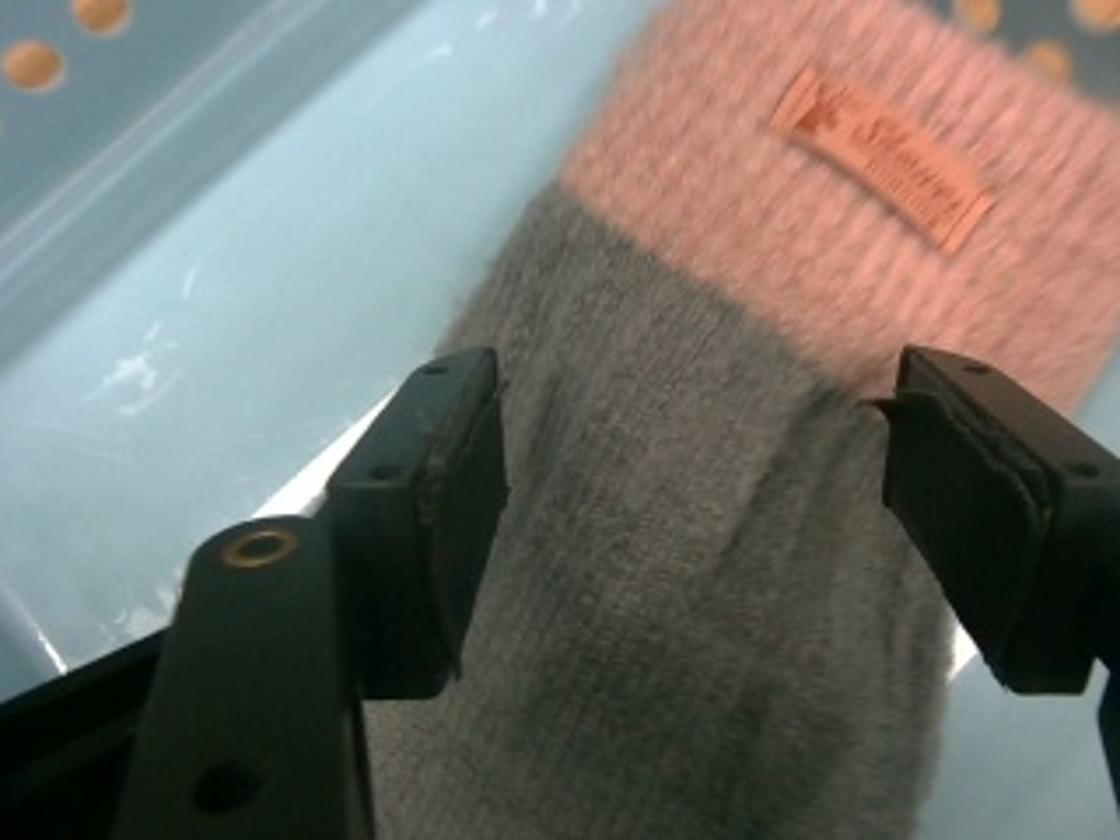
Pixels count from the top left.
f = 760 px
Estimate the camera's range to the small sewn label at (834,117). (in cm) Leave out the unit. 13
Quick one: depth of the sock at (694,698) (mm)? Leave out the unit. 112
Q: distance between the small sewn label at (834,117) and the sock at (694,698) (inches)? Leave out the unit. 4
